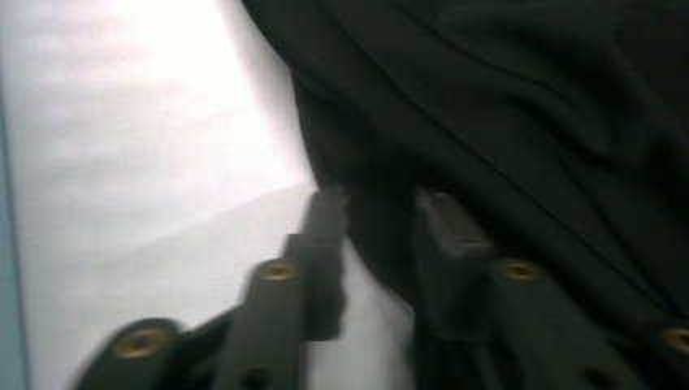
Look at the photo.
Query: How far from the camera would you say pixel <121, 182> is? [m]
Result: About 0.110 m.
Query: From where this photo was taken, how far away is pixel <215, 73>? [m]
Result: About 0.128 m.
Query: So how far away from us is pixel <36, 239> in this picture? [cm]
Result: About 10.1 cm.
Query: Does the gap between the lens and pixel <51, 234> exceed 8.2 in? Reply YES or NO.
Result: NO.
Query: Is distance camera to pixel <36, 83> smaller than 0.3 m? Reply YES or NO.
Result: YES.
